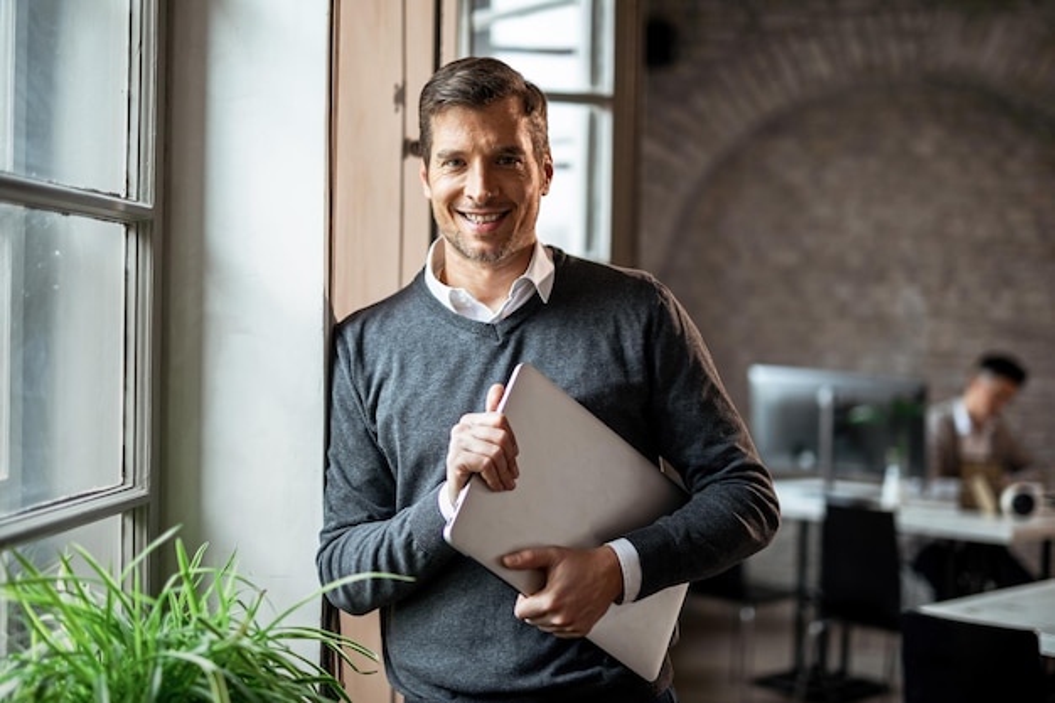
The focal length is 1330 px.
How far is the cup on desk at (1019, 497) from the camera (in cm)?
534.8
